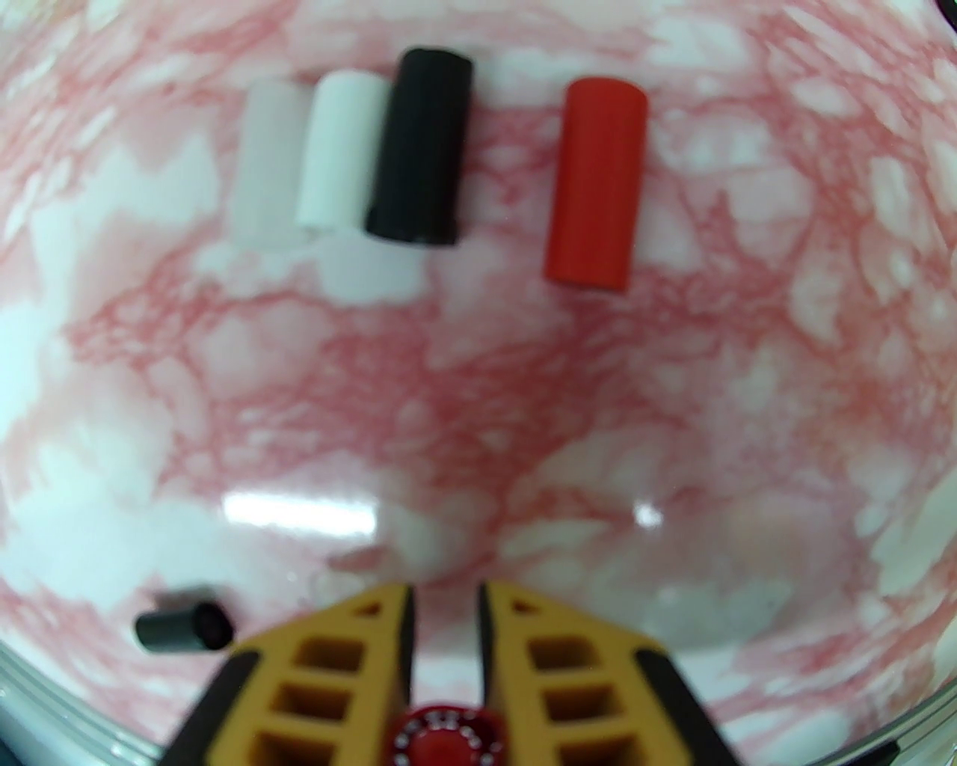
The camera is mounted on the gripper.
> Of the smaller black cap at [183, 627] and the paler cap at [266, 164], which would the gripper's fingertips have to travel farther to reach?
the paler cap
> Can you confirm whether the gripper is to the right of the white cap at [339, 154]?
yes
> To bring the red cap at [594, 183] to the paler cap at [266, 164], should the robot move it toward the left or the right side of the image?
left
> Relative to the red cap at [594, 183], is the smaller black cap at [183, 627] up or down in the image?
down
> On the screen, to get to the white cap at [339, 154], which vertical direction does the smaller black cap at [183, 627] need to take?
up
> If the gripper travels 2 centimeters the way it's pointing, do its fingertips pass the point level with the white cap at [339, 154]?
no
